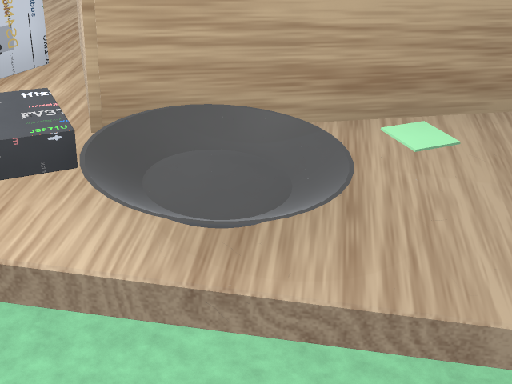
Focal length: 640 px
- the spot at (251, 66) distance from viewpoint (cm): 50
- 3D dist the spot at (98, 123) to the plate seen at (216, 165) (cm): 11
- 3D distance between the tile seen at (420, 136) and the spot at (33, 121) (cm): 30
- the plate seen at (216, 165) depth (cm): 45
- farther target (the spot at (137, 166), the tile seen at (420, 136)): tile seen at (420, 136)
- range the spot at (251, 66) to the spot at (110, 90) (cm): 11
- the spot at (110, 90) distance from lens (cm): 48
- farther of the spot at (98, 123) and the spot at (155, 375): spot at (155, 375)
